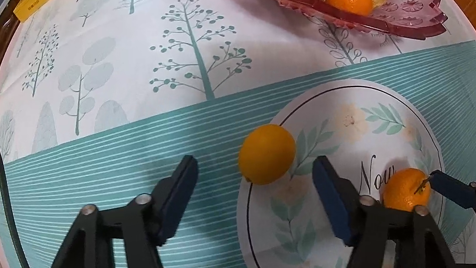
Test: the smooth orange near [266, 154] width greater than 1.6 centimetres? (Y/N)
Y

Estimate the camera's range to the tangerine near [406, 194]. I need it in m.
0.097 metres

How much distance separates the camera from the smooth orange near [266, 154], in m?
0.108 metres

